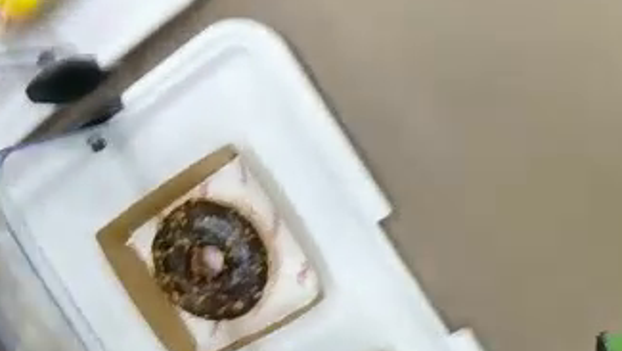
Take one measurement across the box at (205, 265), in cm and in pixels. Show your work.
Real size ≈ 13.4 cm
Opposite edges: (138, 309), (290, 212)
Apparent size = √((290 − 138)² + (309 − 212)²) = 180 px
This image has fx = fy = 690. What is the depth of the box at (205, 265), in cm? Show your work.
Distance = focal length × real size / apparent size = 690 × 13.4 / 180 = 51.4 cm
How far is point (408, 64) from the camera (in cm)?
47.5
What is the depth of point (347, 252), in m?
0.485
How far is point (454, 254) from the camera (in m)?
0.488
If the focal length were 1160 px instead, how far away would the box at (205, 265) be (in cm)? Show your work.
Distance = focal length × real size / apparent size = 1160 × 13.4 / 180 = 86.4 cm
